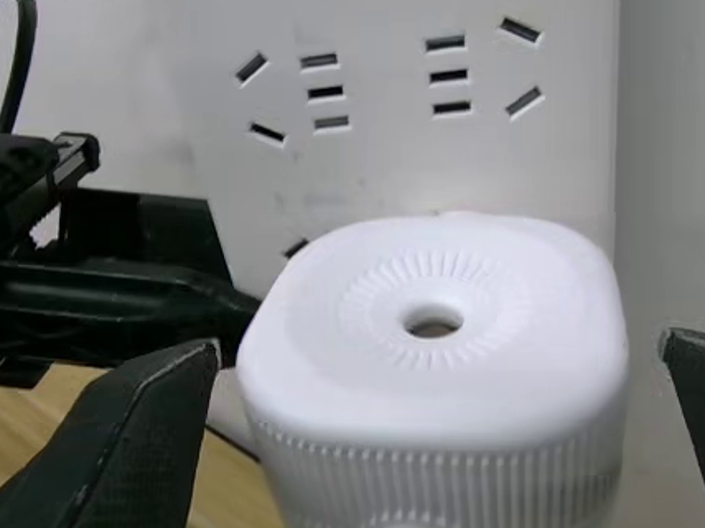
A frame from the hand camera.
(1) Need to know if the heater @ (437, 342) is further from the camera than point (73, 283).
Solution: no
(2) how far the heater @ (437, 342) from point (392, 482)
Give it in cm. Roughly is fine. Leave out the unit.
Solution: 2
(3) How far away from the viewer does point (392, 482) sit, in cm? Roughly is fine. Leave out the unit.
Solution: 8
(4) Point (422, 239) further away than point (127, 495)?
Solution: yes
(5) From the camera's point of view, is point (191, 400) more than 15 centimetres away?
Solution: no
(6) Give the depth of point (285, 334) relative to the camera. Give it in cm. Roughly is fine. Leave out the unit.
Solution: 10
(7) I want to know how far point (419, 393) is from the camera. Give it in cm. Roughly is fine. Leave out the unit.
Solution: 8
